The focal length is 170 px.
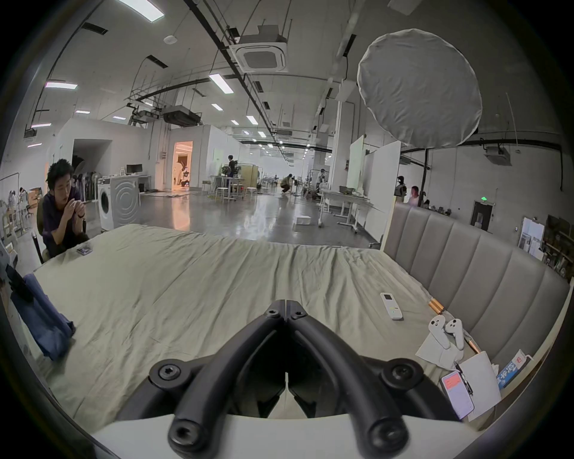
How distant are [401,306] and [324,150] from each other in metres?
7.425

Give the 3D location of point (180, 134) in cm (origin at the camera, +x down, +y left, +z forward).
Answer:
(-424.1, 476.4, 581.4)

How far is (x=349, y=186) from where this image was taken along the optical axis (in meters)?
4.076

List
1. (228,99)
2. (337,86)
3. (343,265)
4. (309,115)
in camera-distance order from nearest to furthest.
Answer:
1. (343,265)
2. (337,86)
3. (228,99)
4. (309,115)

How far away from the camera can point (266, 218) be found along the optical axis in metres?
3.704

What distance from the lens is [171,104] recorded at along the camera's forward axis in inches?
185.16

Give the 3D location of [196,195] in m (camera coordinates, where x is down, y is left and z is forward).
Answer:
(-1.306, 3.442, 5.776)

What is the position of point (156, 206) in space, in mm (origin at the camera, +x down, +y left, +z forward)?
(-665, 3676, 3826)

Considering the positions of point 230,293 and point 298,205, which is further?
point 298,205

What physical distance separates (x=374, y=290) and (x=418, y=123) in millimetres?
1067

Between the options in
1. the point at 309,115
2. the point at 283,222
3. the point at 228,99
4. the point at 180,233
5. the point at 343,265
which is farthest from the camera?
the point at 309,115

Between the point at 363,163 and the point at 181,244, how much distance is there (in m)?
4.052

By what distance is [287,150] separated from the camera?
6.948m

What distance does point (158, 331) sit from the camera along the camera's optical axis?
0.304 metres

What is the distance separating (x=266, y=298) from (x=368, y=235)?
3149mm

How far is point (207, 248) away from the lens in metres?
0.822

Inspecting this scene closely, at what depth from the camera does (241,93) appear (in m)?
5.204

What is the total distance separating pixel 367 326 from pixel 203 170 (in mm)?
7544

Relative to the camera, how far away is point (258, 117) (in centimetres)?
654.2

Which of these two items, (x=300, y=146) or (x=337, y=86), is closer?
(x=337, y=86)

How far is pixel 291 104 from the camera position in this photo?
6.201m

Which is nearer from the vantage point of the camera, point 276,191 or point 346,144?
point 346,144

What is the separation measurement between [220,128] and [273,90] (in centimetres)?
307.3
